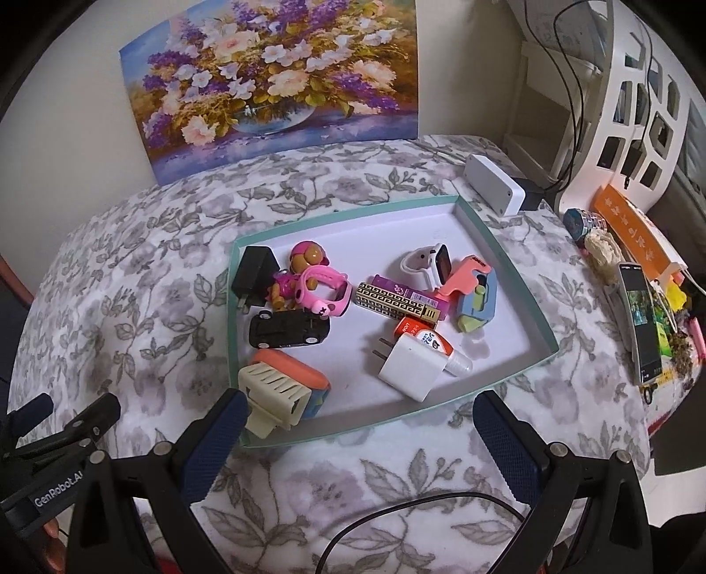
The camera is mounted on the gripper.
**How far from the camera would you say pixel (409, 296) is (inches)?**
The distance between the lens and pixel (409, 296) is 10.0 inches.

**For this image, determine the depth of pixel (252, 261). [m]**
The camera is separated from pixel (252, 261) by 0.252 meters.

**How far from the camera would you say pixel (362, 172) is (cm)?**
Relative to the camera, pixel (362, 172) sits at a depth of 38.9 centimeters.

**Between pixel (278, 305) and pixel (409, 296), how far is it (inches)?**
In the real scene, pixel (409, 296) and pixel (278, 305) are separated by 4.9 inches, point to point.

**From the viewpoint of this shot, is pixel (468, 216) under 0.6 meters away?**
Yes.

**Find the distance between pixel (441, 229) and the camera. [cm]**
The range from the camera to pixel (441, 229) is 31.7 centimeters.

